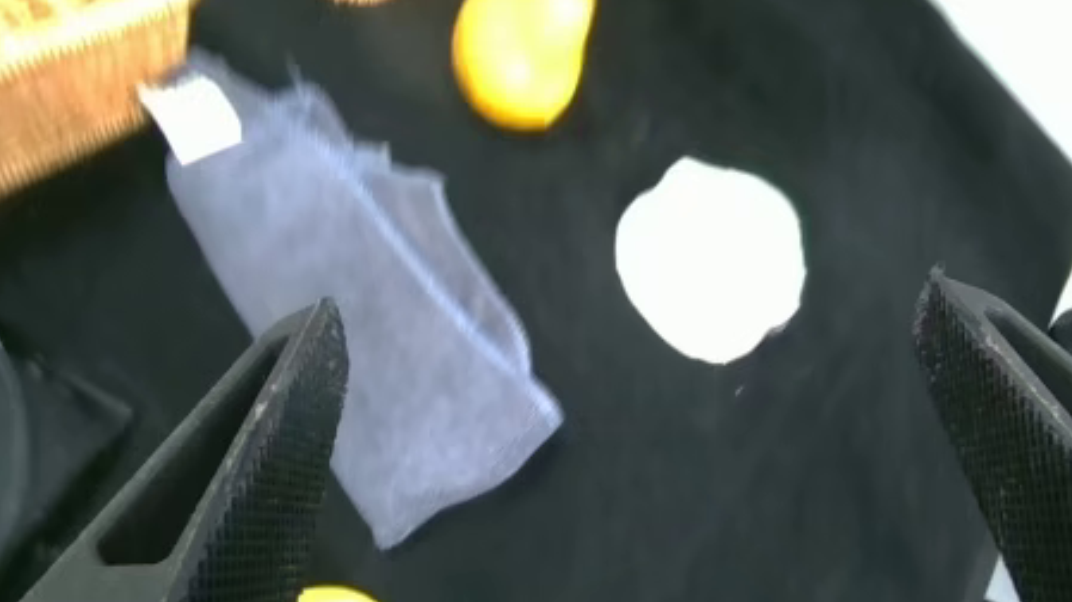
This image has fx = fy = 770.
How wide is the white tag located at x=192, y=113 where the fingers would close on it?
2.8 centimetres

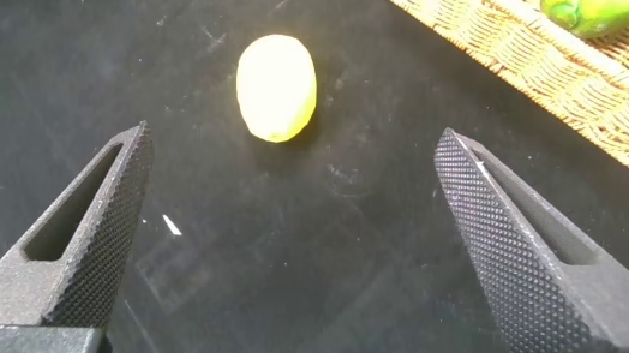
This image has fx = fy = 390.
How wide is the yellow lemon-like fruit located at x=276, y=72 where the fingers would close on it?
5.9 centimetres

